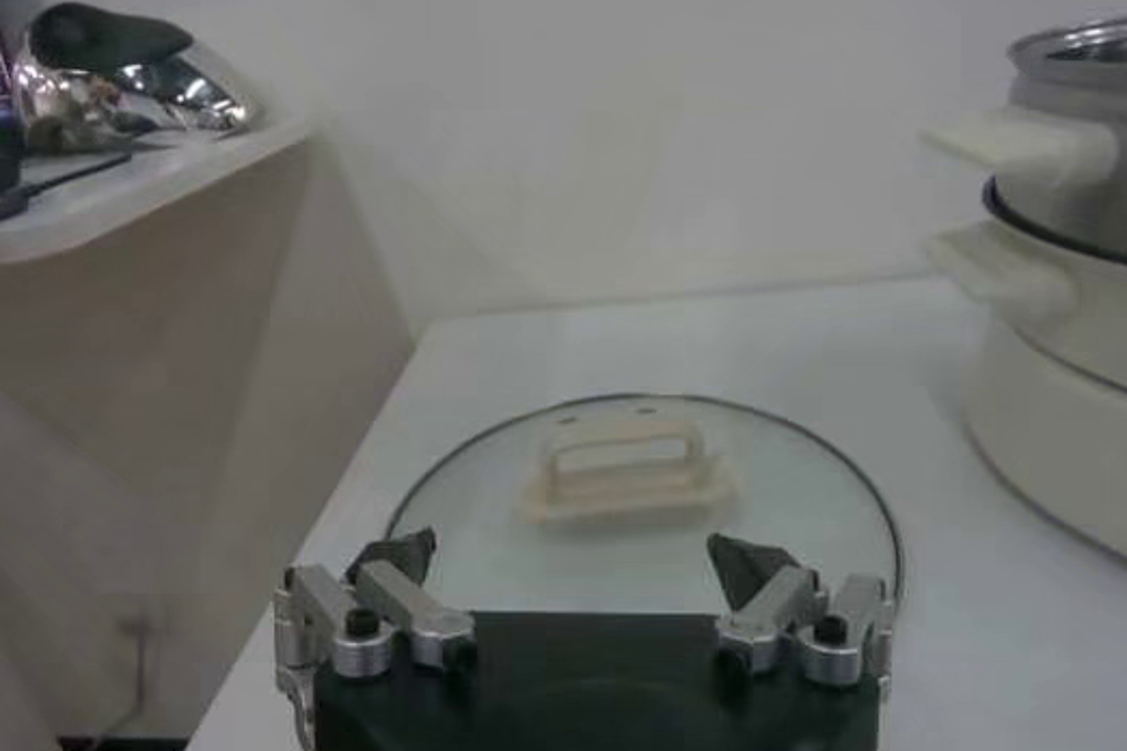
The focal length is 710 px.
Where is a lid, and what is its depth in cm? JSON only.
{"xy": [577, 501], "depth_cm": 37.4}
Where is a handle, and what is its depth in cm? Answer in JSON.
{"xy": [1009, 279], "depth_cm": 31.9}
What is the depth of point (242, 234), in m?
0.682
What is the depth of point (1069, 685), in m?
0.284
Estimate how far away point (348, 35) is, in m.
0.588
